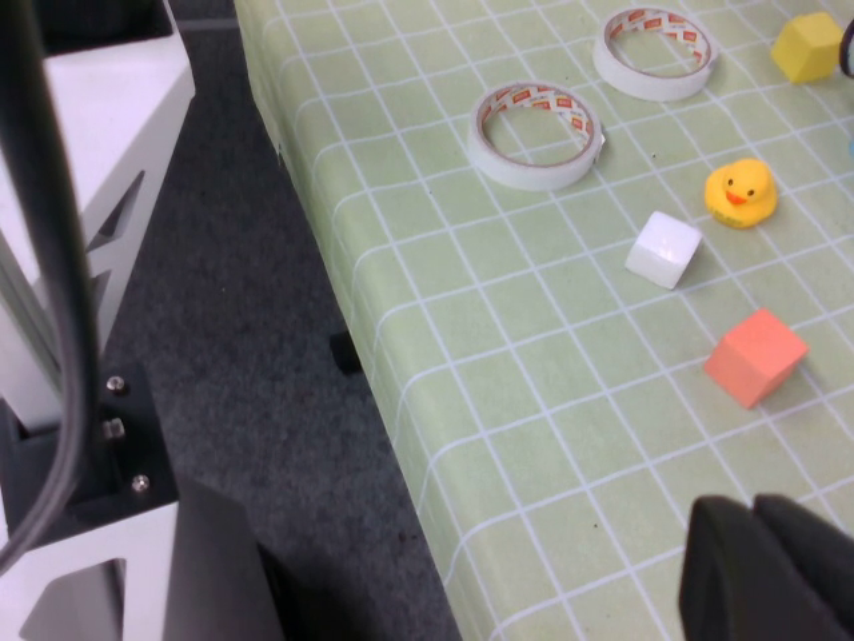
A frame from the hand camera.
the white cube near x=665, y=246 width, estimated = 3.4 centimetres
